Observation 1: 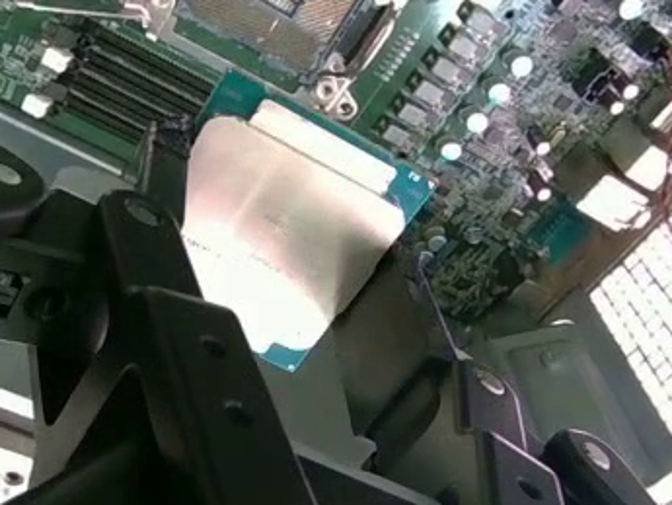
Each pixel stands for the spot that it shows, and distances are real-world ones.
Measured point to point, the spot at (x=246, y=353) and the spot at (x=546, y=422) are 8 in apart.
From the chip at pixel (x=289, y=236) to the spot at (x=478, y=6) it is 7 in.
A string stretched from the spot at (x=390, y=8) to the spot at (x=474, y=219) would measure 4 in.
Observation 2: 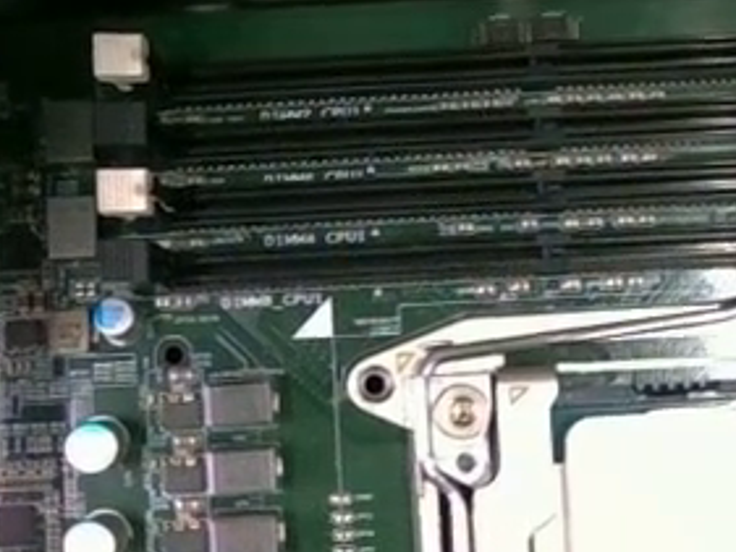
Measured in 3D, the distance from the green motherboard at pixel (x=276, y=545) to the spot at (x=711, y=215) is 3 in.
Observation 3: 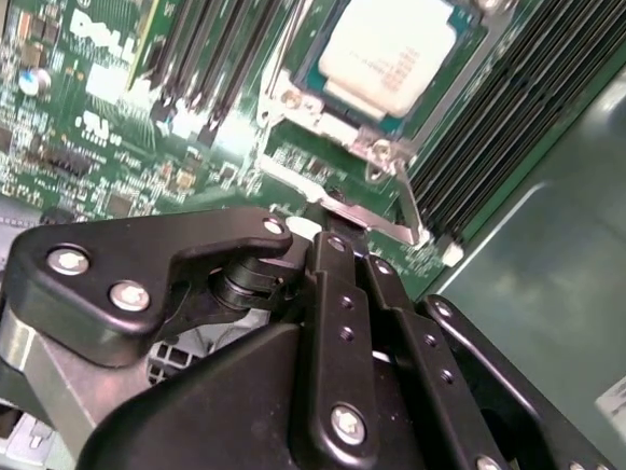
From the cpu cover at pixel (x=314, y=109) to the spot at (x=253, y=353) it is 5 in.
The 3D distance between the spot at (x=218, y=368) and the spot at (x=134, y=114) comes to 6 in.
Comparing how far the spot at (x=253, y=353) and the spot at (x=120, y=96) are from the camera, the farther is the spot at (x=120, y=96).
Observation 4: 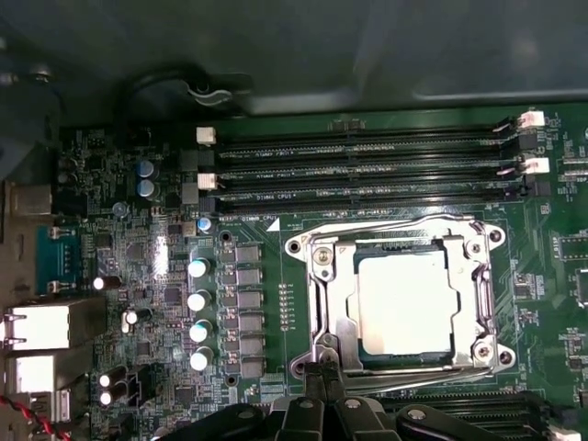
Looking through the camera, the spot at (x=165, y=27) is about 4 in away.
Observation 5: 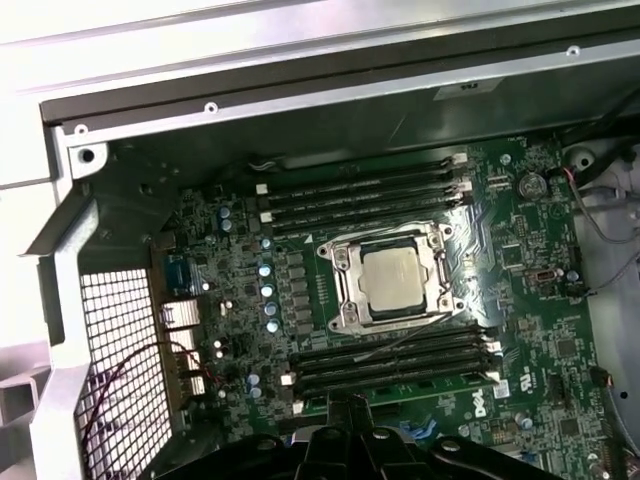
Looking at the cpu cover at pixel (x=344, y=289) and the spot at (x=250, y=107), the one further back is the cpu cover at pixel (x=344, y=289).
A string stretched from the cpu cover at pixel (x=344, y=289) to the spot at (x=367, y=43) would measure 7 in.
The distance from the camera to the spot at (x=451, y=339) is 11 in.
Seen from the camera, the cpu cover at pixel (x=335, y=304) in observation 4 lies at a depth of 6 in.
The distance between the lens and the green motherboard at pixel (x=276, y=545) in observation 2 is 6 in.
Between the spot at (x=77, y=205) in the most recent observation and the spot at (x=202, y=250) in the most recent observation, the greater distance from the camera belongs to the spot at (x=202, y=250) in the most recent observation.
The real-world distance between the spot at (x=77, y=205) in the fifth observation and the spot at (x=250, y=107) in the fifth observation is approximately 3 in.
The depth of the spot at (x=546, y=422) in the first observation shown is 11 in.
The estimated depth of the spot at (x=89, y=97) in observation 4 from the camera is 6 in.
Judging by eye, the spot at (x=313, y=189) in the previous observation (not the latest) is 7 in from the camera.
